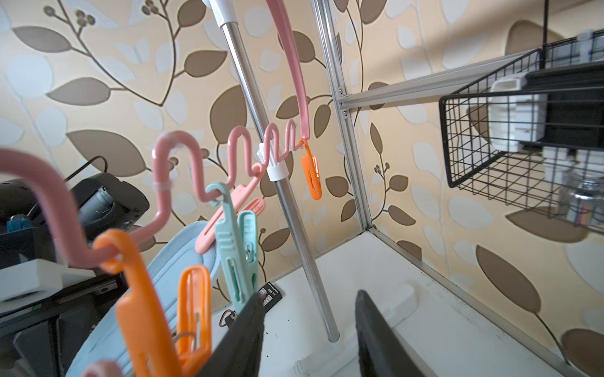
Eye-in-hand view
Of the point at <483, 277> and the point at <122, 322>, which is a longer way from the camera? The point at <483, 277>.
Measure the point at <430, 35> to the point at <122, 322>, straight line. 49 cm.
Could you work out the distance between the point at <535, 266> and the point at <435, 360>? 21 cm.
